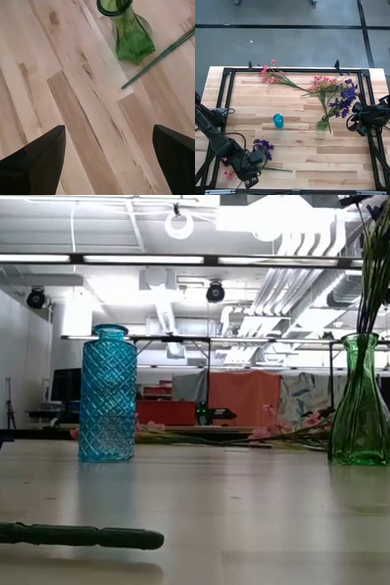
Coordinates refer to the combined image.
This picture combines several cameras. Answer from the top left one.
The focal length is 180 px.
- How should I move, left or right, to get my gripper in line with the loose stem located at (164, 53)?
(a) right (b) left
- (a)
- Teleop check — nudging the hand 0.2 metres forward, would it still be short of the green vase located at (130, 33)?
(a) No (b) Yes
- (a)
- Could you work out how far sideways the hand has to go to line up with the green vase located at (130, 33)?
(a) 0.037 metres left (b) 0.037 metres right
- (b)
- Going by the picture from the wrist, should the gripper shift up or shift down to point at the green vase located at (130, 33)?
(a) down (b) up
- (b)
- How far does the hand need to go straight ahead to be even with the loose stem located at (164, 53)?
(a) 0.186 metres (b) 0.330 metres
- (a)
